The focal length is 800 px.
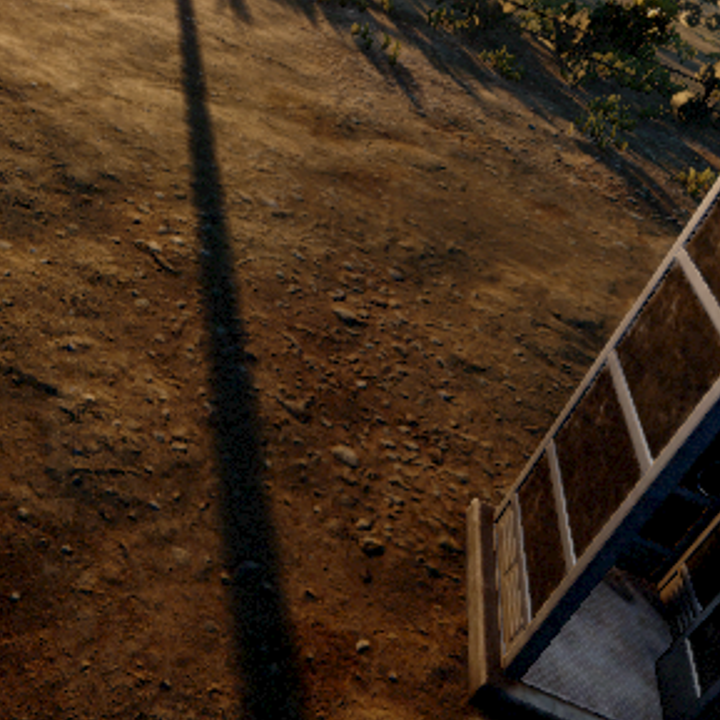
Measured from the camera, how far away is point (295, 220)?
682 cm

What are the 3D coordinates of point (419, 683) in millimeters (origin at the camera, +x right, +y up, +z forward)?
(239, -1401, 3903)

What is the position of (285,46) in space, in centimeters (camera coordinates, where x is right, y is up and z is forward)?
(-107, 450, 1078)

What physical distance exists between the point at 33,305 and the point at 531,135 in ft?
30.1

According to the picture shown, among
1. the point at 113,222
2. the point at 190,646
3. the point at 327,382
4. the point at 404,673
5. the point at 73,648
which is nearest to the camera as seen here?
the point at 73,648

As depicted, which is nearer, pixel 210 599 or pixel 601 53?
pixel 210 599

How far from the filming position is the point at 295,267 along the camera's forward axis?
6.22 m

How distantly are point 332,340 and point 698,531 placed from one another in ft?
8.06

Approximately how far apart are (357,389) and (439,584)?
1409 mm

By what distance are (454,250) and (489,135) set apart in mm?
4090

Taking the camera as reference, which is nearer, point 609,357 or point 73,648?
point 73,648

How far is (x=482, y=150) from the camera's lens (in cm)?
1044

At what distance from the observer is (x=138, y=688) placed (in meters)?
3.32

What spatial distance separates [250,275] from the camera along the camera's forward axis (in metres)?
5.87

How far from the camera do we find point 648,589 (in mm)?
4807

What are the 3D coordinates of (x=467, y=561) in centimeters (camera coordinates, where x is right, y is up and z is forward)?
(54, -103, 458)

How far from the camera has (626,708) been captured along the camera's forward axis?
4.09 metres

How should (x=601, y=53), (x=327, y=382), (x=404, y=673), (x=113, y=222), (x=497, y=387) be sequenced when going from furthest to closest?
1. (x=601, y=53)
2. (x=497, y=387)
3. (x=113, y=222)
4. (x=327, y=382)
5. (x=404, y=673)

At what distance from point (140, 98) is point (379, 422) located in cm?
438

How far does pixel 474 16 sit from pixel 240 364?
44.5ft

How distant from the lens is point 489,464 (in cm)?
534

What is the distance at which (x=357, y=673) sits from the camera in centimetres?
380

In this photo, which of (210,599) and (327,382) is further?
(327,382)
